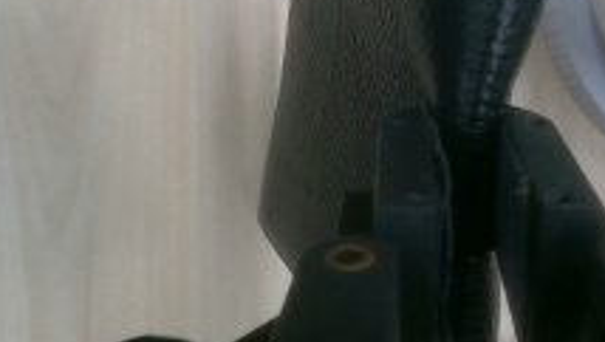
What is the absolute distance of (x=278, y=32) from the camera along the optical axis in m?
0.251

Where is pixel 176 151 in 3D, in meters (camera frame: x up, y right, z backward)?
(0.008, -0.048, -0.251)

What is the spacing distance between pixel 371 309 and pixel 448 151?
0.143ft

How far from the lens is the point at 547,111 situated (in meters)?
0.265

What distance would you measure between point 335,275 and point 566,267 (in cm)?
2.9

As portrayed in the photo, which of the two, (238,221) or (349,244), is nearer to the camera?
(349,244)

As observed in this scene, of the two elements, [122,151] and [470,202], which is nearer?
[470,202]

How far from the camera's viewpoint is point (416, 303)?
77 mm

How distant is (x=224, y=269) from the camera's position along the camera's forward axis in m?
0.256

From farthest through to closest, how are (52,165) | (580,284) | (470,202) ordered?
(52,165) > (470,202) > (580,284)

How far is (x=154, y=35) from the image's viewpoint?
0.247 meters

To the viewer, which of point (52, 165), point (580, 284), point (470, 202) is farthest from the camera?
point (52, 165)

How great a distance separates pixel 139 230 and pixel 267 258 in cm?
5.0

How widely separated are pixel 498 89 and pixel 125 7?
18.5 cm

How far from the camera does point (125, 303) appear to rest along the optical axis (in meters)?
0.253

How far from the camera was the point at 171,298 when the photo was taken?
10.02 inches

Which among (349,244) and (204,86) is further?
(204,86)

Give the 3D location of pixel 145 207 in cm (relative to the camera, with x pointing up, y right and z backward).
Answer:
(-1.3, -5.9, -25.1)

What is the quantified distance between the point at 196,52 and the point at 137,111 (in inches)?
1.26

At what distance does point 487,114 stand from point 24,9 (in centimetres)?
20.2

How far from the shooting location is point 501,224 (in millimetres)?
92

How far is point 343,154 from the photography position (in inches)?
5.99

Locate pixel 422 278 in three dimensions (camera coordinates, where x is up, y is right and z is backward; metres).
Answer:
(-0.013, 0.015, -0.077)
